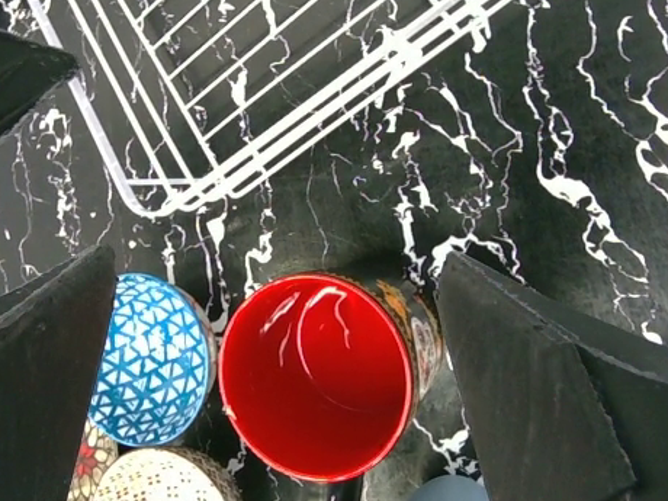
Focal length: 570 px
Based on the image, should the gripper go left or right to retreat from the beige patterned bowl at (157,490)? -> right
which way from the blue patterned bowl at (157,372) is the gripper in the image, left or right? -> right
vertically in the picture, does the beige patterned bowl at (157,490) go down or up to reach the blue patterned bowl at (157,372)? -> up
